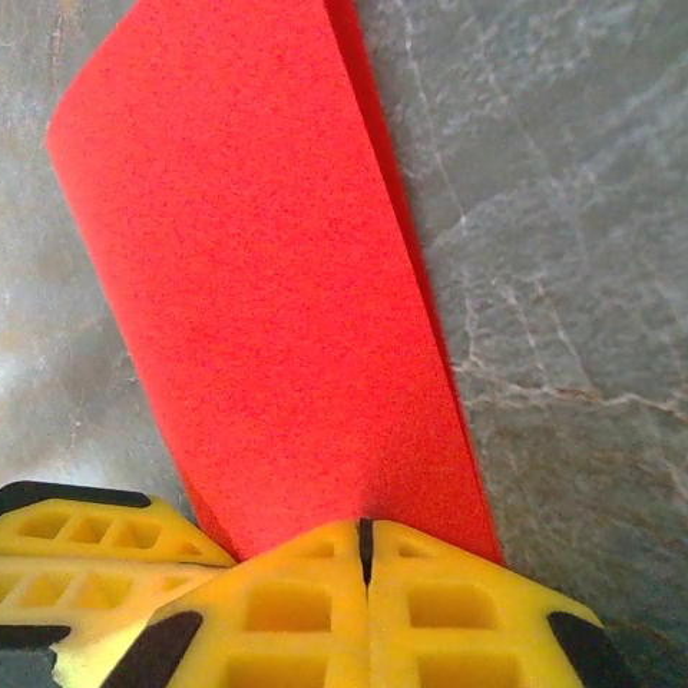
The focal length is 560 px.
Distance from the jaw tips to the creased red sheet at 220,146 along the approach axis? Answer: roughly 2.7cm
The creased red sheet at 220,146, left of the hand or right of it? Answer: left
